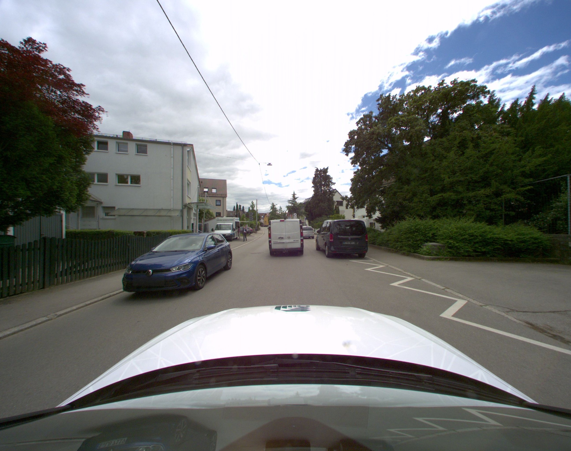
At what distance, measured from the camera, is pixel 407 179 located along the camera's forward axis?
15323 mm

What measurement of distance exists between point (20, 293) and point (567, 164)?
23.6 meters

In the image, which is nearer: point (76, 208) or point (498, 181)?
point (76, 208)

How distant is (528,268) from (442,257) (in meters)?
2.40

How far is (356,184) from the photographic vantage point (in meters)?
15.2

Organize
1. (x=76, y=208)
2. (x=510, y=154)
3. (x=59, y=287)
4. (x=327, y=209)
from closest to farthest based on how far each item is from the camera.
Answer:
(x=59, y=287) → (x=76, y=208) → (x=510, y=154) → (x=327, y=209)

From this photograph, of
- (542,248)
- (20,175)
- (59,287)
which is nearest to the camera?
(20,175)

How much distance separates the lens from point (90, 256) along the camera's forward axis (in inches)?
271

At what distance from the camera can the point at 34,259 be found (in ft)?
17.7

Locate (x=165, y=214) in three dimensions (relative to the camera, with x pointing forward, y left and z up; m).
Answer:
(17.31, 10.01, 0.76)

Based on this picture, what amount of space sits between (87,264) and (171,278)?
12.0 feet

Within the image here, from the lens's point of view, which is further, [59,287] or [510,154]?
[510,154]

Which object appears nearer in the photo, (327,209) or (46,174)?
(46,174)

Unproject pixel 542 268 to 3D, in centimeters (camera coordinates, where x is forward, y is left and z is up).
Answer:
(684, -811, -142)

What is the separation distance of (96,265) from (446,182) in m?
14.7

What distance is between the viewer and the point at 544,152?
36.5 feet

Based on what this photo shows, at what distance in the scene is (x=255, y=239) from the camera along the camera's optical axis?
28.9 m

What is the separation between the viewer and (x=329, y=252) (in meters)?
10.3

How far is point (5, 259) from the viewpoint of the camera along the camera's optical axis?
4.86 meters

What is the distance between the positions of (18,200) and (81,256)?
2332 millimetres

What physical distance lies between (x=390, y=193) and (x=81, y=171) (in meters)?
14.8

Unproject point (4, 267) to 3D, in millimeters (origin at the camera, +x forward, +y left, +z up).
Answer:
(4815, 6421, -950)

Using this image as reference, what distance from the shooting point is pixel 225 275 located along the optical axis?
6.85 m
